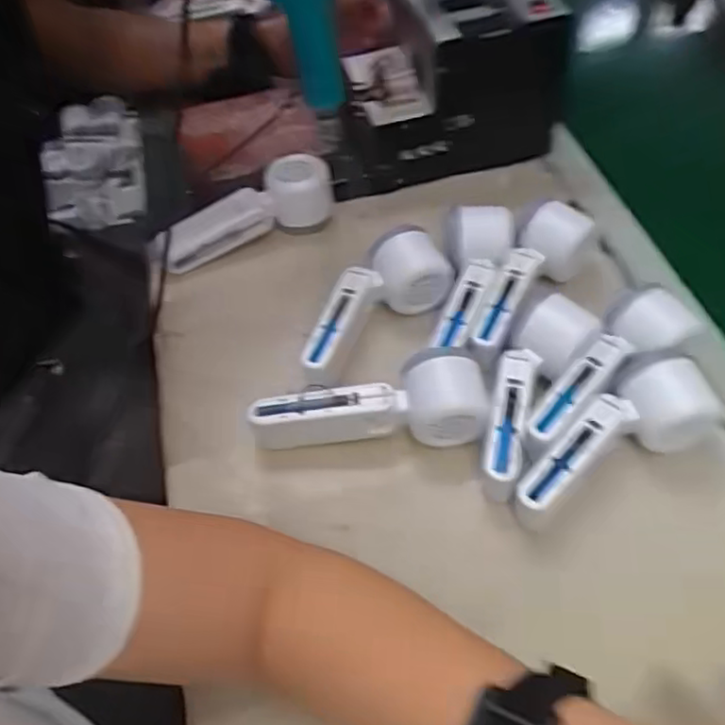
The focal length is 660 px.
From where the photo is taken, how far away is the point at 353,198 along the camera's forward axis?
0.64 metres

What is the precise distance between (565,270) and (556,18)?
0.20m

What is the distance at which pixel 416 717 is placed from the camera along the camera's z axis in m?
0.29

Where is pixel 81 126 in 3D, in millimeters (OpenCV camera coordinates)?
(-448, -377, 1051)

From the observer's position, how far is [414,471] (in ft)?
1.54

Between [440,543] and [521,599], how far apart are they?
0.06 meters

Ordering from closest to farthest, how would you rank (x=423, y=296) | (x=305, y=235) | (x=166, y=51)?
(x=423, y=296), (x=305, y=235), (x=166, y=51)

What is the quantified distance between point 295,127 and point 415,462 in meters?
0.35

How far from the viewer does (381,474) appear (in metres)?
0.47

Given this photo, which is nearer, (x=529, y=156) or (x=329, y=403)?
(x=329, y=403)

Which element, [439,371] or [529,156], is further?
[529,156]

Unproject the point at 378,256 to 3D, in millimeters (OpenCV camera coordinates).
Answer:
(13, -86, 536)

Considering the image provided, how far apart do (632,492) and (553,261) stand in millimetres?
194

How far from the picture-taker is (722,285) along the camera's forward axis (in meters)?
1.04

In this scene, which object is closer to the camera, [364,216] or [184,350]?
[184,350]

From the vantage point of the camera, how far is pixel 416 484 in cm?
46.4

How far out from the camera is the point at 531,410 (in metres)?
0.46

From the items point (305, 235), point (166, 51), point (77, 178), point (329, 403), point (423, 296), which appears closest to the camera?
point (329, 403)

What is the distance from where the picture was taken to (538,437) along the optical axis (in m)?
0.45

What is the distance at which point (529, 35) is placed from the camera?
1.804ft

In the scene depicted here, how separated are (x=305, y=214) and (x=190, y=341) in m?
0.15

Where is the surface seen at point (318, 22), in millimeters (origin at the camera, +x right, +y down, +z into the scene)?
(-33, -260, 503)

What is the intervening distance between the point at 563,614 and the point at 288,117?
0.50 metres
